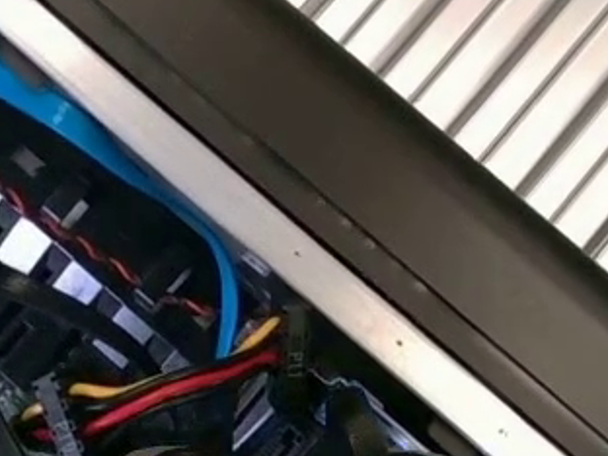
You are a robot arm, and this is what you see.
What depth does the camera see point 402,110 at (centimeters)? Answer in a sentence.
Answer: Point 402,110 sits about 17.2 cm away.
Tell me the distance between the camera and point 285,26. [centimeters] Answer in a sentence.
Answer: It's about 16.7 cm away.
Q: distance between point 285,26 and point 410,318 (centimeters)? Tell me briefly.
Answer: Around 6.9 cm.
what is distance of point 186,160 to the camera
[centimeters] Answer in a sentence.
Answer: The depth is 16.3 cm.
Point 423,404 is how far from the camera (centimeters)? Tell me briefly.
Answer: Somewhere near 17.8 cm.
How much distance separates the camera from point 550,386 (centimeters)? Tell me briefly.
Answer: 16.7 cm.
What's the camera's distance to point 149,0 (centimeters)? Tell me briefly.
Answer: Close to 16.2 cm.
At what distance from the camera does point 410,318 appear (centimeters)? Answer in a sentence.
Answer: Its depth is about 16.7 cm.
